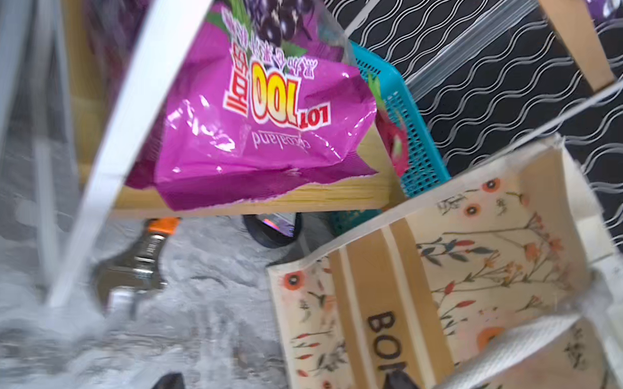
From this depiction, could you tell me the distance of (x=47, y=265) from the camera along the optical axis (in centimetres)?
25.3

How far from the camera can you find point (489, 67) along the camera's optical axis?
695mm

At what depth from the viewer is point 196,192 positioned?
12.8cm

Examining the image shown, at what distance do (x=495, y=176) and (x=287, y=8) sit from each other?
0.190 m

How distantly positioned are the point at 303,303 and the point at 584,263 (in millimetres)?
263

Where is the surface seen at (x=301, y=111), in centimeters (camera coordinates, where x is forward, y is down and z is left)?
(18.4, -4.2, 0.6)

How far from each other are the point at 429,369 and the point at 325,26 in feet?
0.805

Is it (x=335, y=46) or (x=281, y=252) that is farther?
(x=281, y=252)

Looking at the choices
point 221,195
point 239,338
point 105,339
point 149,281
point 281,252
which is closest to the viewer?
point 221,195

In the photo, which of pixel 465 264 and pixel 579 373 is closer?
pixel 579 373

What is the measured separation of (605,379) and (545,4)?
18.8cm

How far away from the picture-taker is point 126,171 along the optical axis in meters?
0.121

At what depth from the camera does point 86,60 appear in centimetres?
17.5

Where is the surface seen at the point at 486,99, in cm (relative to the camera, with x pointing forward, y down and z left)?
(69.4, -17.3, -34.0)

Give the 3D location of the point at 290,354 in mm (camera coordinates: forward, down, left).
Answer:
(371, 166, 24)

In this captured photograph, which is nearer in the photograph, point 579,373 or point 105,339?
point 579,373

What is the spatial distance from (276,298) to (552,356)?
0.842ft

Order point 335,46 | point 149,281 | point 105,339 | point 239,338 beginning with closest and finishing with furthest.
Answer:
1. point 335,46
2. point 105,339
3. point 149,281
4. point 239,338

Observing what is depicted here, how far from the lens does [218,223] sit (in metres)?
0.383

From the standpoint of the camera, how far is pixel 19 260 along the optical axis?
9.61 inches

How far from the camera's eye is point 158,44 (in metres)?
0.080

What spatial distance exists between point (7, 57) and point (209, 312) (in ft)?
0.811

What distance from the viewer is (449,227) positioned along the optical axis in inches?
11.15
